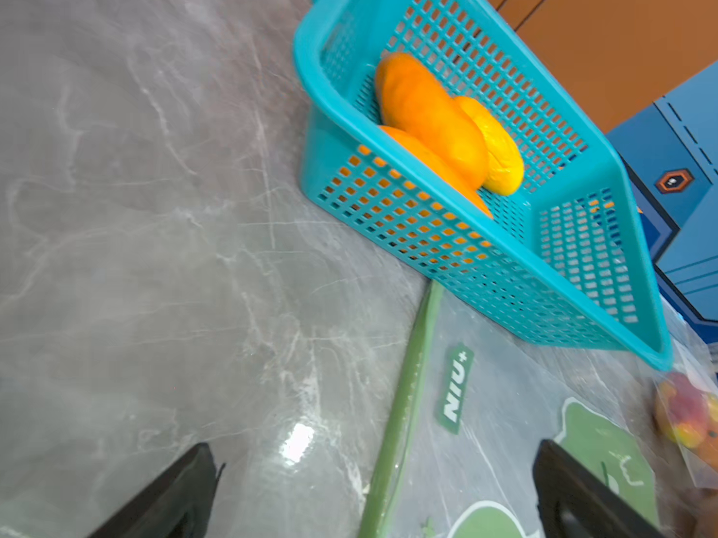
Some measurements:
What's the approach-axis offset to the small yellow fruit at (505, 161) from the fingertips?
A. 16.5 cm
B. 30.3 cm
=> B.
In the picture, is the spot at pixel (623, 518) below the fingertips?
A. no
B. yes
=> B.
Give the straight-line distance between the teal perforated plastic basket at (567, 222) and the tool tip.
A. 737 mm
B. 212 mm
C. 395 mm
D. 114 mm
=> C.
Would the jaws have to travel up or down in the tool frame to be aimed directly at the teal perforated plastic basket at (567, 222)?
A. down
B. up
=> A.
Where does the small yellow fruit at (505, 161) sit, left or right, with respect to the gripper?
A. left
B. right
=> B.
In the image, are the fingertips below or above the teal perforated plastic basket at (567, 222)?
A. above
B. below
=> B.
